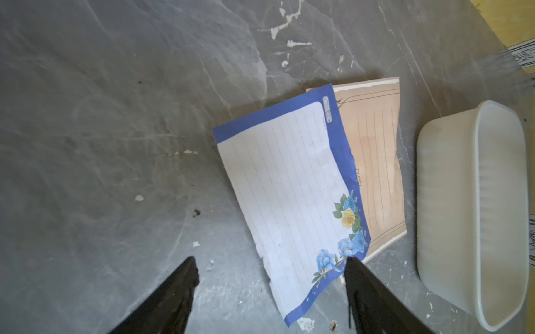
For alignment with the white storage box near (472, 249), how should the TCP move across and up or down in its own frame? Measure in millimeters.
right 217 millimeters, then down 80 millimeters
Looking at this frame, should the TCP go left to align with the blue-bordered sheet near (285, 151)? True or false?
false
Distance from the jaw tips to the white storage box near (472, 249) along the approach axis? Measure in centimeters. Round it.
7 centimeters
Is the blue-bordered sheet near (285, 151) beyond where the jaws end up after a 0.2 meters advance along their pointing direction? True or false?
false
